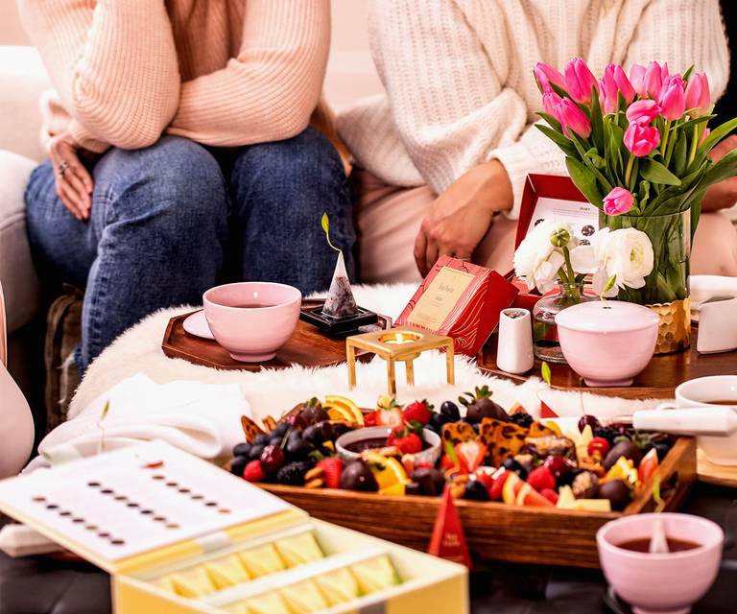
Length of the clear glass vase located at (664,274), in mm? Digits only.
151
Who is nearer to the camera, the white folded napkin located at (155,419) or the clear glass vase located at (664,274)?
white folded napkin
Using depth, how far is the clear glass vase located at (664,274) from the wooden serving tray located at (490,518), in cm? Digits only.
54.4
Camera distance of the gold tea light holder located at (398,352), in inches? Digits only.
68.6
